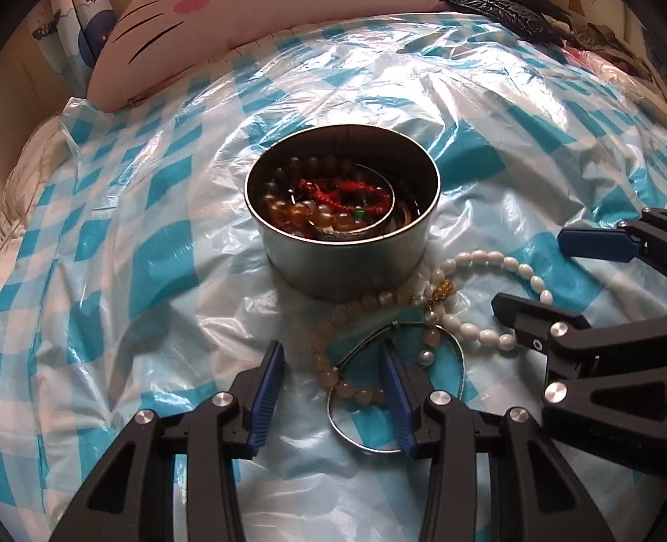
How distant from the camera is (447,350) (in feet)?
0.363

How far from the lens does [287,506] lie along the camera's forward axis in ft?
0.247

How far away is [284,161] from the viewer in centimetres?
15.0

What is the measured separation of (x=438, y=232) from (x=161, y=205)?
205 mm

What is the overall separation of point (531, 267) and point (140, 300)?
0.762 feet

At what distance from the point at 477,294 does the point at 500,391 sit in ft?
0.165

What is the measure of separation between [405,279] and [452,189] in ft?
0.255

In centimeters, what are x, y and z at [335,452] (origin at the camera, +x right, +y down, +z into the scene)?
(0.1, 7.4, 9.3)

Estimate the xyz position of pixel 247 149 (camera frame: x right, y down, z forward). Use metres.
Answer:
(-0.072, -0.103, 0.204)

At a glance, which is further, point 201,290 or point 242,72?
point 242,72

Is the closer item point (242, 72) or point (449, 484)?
point (449, 484)

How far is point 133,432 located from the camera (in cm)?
5.2

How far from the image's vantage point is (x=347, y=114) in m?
0.215

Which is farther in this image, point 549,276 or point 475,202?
point 475,202

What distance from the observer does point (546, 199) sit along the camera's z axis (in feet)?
0.467

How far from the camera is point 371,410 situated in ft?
0.337

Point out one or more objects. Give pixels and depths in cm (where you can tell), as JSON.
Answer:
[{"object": "pink cat-face cushion", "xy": [153, 46]}, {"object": "white oval-bead bracelet", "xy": [488, 335]}, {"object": "black plastic bag", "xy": [505, 10]}, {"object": "round metal tin", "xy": [342, 265], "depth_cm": 11.1}, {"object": "thin silver bangle", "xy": [459, 357]}, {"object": "blue-and-white checked plastic sheet", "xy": [109, 251], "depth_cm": 17.7}]

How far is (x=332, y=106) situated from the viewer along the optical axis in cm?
22.8
